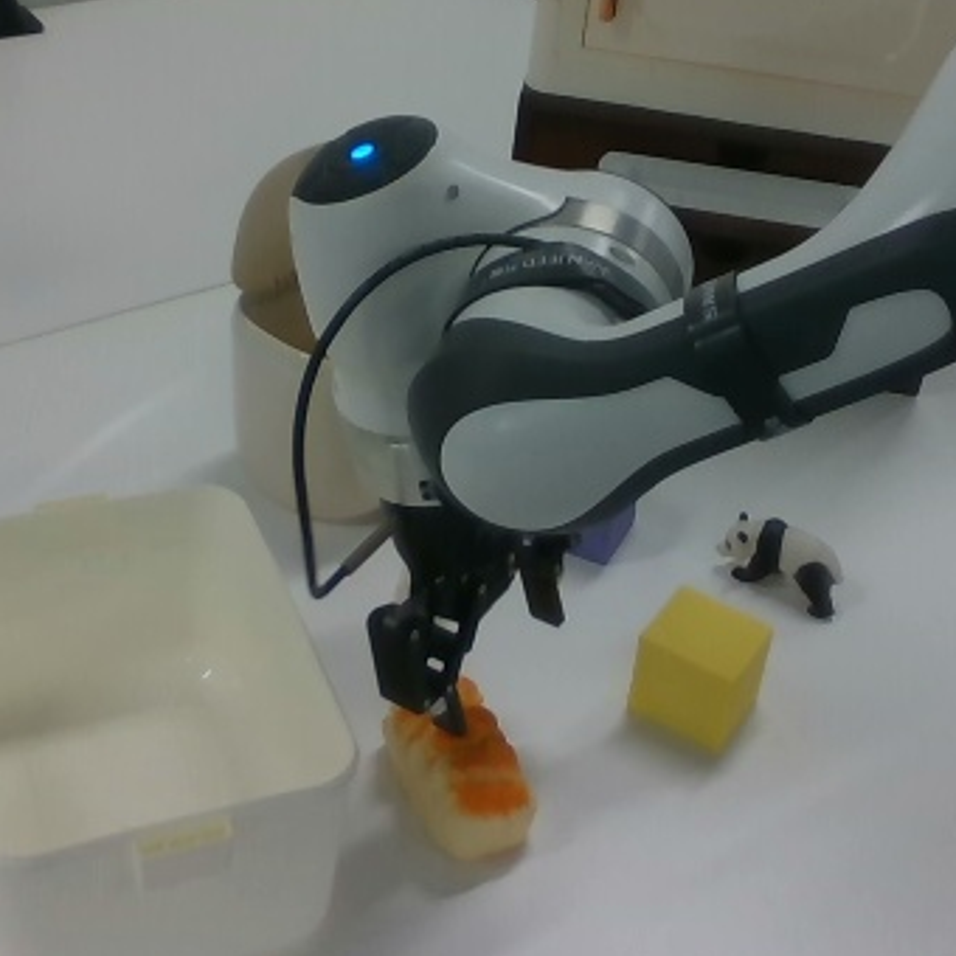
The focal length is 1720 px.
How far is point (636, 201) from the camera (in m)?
0.75
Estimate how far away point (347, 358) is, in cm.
78.2
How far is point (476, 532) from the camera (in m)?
0.85
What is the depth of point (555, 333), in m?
0.67
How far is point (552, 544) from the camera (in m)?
0.96
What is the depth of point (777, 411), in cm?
64.9
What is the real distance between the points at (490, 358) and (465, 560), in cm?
21.6
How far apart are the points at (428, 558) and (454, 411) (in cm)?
20.5
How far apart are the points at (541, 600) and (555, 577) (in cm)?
2.2
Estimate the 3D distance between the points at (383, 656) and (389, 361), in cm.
18.6
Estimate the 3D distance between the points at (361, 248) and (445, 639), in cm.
25.7
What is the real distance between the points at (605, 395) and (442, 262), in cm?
12.9
